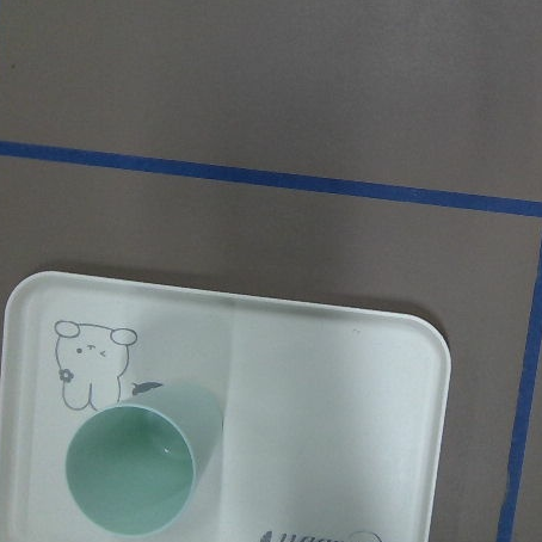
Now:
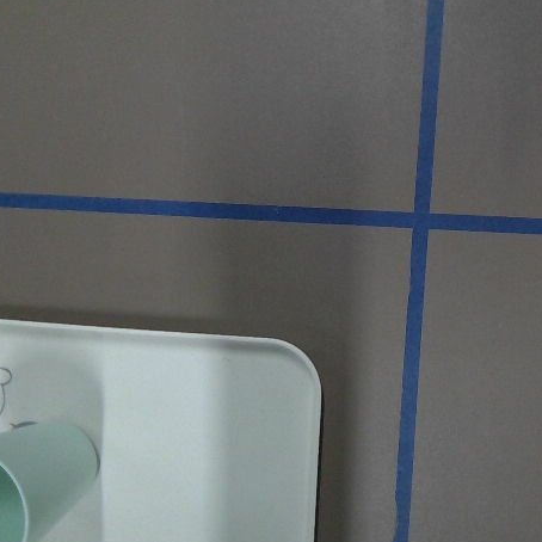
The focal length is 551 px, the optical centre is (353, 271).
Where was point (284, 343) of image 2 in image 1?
[417, 318]
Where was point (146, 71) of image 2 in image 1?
[292, 44]
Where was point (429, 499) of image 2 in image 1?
[537, 470]
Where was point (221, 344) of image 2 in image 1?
[352, 316]
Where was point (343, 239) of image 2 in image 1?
[477, 224]
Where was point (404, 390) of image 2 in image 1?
[523, 369]
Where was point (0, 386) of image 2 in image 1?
[124, 346]
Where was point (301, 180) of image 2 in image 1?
[440, 164]
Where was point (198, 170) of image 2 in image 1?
[339, 147]
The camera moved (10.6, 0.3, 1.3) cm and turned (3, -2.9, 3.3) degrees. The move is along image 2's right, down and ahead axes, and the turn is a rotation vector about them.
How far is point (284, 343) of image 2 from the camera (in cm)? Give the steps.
Match in image 1: (417, 318)
Lens distortion: small
Corrected for the turn = (417, 318) rotated by (-3, 2.9, -3.3) degrees = (449, 343)
Shift in x = 449 - 284 = 165 px
Pixels from centre = 449 - 353 = 96 px
Depth = (focal length * move right - pixels from centre * move ahead) / shift = (551 * 10.6 - 96 * 1.3) / 165 = (5840.6 - 124.8) / 165 = 5715.8 / 165 = 34.6 cm
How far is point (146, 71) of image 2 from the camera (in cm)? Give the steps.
Match in image 1: (292, 44)
Lens distortion: small
Corrected for the turn = (292, 44) rotated by (-3, 2.9, -3.3) degrees = (309, 81)
Shift in x = 309 - 146 = 163 px
Pixels from centre = 309 - 353 = -44 px
Depth = (focal length * move right - pixels from centre * move ahead) / shift = (551 * 10.6 - (-44) * 1.3) / 163 = (5840.6 - (-57.2)) / 163 = 5897.8 / 163 = 36.2 cm
